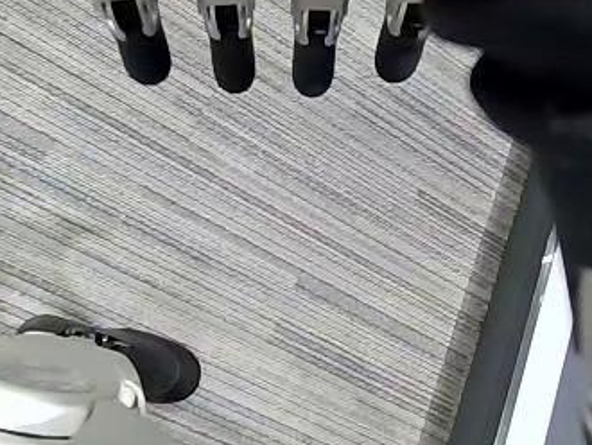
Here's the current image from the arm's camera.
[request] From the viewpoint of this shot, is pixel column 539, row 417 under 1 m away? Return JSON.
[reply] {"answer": true}
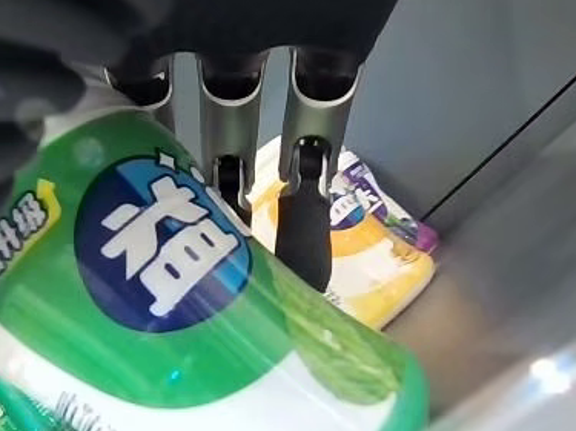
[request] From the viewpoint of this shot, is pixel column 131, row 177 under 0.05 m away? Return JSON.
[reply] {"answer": false}
